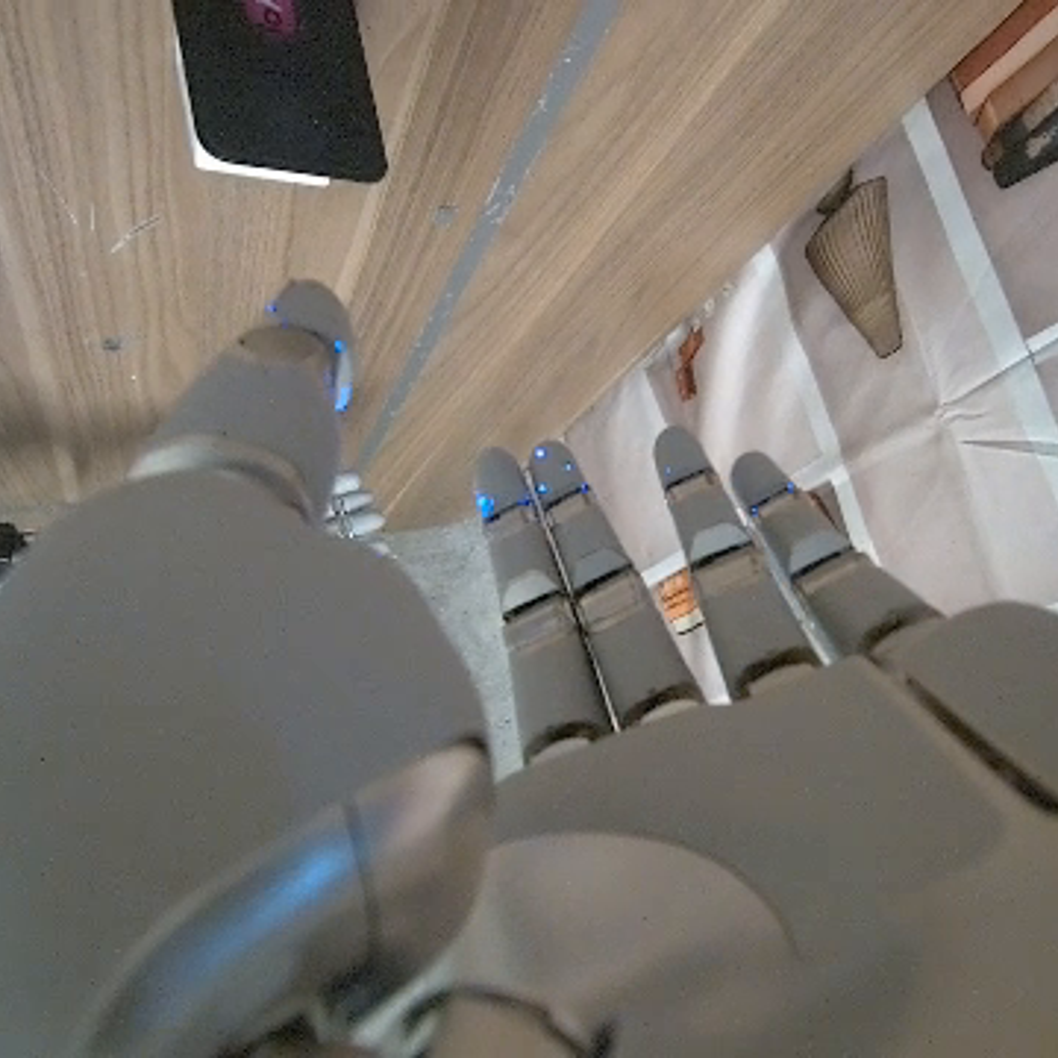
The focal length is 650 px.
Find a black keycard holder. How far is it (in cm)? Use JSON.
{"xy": [280, 83], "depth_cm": 23.1}
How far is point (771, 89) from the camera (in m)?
0.401
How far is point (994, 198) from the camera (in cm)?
42.2
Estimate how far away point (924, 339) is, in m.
0.474
